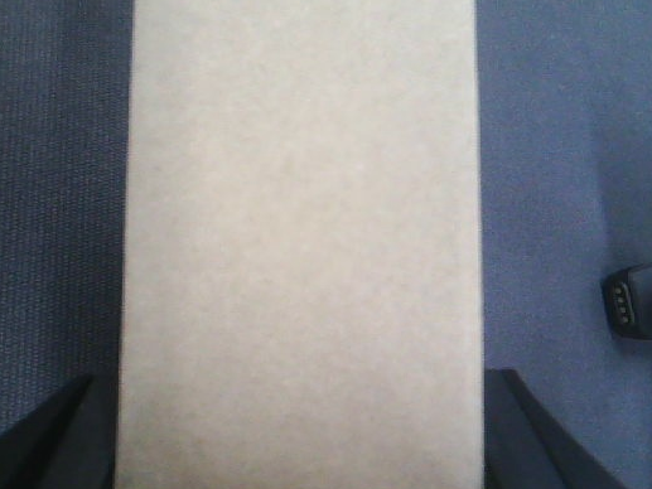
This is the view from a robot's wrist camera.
- 130 millimetres — is the spot at pixel column 203, row 352 closer than that to the camera? Write 1 for yes and 0 for no.
- 1
- What is the true 3D distance from the spot at pixel column 203, row 352 to the spot at pixel column 51, row 400?
- 30 millimetres
- Please compare the spot at pixel column 154, row 121 and the spot at pixel column 616, row 294 and say which is nearer to the camera.
- the spot at pixel column 154, row 121
- Would the spot at pixel column 421, row 105 be more than 60 millimetres from the camera in this shot? Write 1 for yes and 0 for no.
- 1
- please estimate depth for the spot at pixel column 51, row 400
- 92 millimetres
- Please identify which of the spot at pixel column 521, row 201 and the spot at pixel column 227, row 221 is nearest the camera.
- the spot at pixel column 227, row 221
- Tell me the distance between the spot at pixel column 154, row 121 and the spot at pixel column 616, row 294.
- 401 millimetres
- Tell me how far it is between the spot at pixel column 227, row 221 and the spot at pixel column 421, row 105.
- 31 millimetres
